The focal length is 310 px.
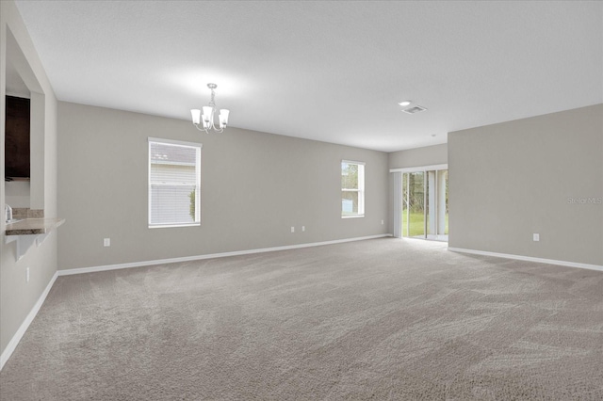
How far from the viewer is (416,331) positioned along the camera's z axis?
2.58m

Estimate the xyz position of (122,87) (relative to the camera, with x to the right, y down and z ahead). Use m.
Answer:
(-2.22, -1.41, 3.87)

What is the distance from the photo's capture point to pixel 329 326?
2.70m

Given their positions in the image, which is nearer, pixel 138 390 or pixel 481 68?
pixel 138 390

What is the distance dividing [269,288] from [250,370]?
6.02ft

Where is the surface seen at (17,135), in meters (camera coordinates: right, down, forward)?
(-3.20, -0.74, 3.50)

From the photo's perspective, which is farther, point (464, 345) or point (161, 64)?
point (161, 64)

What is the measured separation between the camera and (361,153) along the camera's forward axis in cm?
837

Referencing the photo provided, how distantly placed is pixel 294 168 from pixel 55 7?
4973mm

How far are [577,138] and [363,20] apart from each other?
4.47m

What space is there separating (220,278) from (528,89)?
4.72 m

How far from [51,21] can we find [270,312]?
3.09 meters

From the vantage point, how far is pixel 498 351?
2.25 m

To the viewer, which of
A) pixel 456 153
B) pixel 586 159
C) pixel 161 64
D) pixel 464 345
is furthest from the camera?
pixel 456 153

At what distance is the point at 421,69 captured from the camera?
335cm

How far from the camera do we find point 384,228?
9000mm

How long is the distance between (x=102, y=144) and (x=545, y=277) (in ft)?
21.9

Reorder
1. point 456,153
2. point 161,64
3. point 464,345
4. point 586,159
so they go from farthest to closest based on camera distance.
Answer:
point 456,153
point 586,159
point 161,64
point 464,345

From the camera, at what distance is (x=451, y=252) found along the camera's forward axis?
6.28 m

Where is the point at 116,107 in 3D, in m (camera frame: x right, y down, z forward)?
(-2.82, -1.41, 4.73)

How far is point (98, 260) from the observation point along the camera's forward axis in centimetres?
466

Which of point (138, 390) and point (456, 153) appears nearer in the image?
point (138, 390)

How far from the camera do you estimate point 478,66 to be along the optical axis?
10.7 ft
